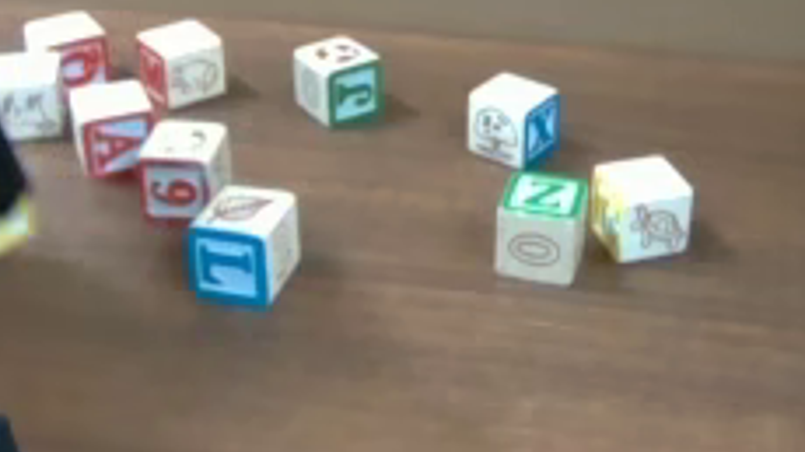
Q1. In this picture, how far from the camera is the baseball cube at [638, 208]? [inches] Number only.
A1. 17.4

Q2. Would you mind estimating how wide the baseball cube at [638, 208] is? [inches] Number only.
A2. 1.5

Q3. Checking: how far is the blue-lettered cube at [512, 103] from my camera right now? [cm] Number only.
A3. 50.9

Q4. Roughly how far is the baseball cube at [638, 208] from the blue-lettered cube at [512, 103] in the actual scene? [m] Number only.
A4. 0.094

